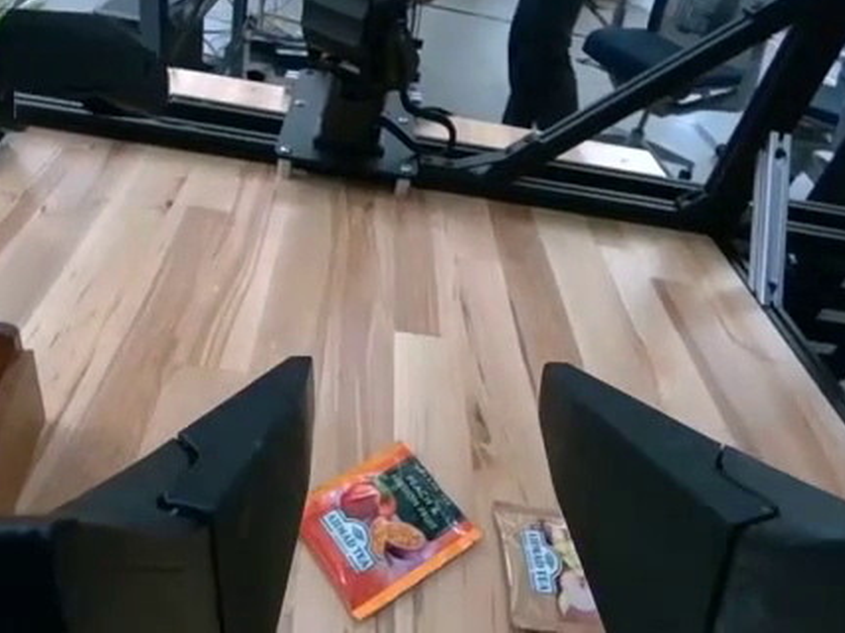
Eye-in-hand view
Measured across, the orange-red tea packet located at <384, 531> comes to 7.1 cm.
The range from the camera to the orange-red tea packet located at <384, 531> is 30.7 cm.
